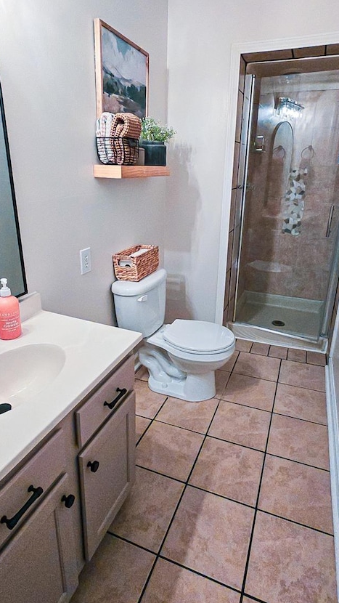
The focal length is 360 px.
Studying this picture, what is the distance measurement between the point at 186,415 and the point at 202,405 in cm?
13

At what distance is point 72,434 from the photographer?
40.1 inches

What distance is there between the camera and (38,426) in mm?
853

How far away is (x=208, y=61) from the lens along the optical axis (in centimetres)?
215

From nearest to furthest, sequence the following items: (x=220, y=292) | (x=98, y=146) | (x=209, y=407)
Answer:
(x=98, y=146) → (x=209, y=407) → (x=220, y=292)

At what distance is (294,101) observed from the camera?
2.73 meters

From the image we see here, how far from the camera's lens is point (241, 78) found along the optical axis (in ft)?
7.25

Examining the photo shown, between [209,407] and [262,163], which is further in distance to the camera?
[262,163]

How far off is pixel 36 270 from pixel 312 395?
1.80 metres

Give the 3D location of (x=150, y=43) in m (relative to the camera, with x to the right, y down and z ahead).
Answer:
(-0.11, -1.53, 1.99)

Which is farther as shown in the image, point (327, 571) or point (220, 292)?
point (220, 292)

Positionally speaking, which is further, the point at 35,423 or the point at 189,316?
the point at 189,316

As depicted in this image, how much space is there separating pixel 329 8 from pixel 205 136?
940mm

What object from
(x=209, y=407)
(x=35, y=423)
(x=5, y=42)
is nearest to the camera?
(x=35, y=423)

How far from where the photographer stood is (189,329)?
84.6 inches

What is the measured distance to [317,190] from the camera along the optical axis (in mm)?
2915

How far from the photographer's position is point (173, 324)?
7.29 ft

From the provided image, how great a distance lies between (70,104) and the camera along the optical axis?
1.41 metres

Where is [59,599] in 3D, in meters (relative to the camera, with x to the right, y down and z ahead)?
(-0.31, 0.84, 1.09)

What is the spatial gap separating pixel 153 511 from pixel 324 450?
91 cm

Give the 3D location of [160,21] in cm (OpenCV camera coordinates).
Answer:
(-6, -172, 205)

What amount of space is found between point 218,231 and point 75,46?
4.76ft

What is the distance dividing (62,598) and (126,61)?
2.19 m
